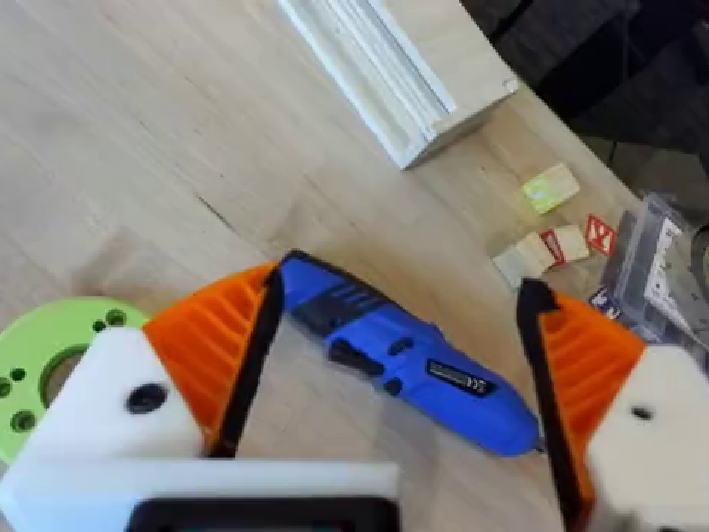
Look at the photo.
> How far from the camera would you say the green disc at column 36, row 368 is?
[A] 50 centimeters [B] 27 centimeters
B
> Which is closer to the camera if you compare the point at column 499, row 83 and the screwdriver at column 406, row 367?
[A] the point at column 499, row 83 [B] the screwdriver at column 406, row 367
B
> Estimate the distance from the camera to the point at column 290, row 49.
[A] 415 centimeters [B] 192 centimeters [C] 41 centimeters [D] 89 centimeters
C
> closer one? the point at column 473, row 124 / the point at column 429, row 435
[A] the point at column 429, row 435 [B] the point at column 473, row 124
A
> Is it the point at column 138, row 163 or the point at column 525, row 387 that's farther from the camera?
[A] the point at column 525, row 387 [B] the point at column 138, row 163
A
> In three-dimensional space, how far apart are the screwdriver at column 406, row 367 and the green disc at column 36, row 368?
[A] 10 centimeters [B] 19 centimeters
B
> What's the distance from my viewpoint to the point at column 649, row 314?
[A] 19 centimeters [B] 29 centimeters [C] 43 centimeters
C
> If I drew a straight line from the point at column 290, row 49 to the point at column 138, row 163, how long would it be?
[A] 27 centimeters [B] 15 centimeters
B
